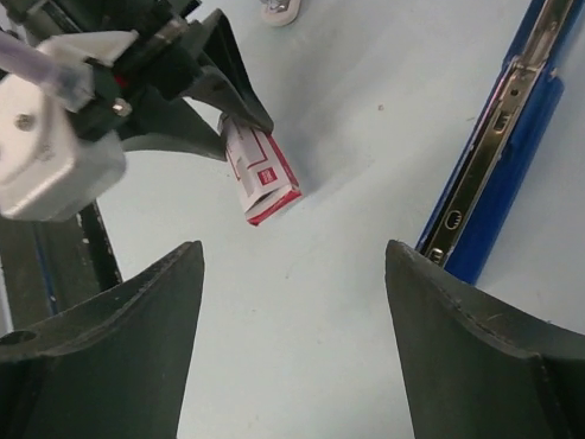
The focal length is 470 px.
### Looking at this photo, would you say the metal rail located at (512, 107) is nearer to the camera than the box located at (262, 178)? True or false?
true

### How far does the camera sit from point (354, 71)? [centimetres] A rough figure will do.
31 cm

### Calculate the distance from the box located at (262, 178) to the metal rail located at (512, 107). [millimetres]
144 mm

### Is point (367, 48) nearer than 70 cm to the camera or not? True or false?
true

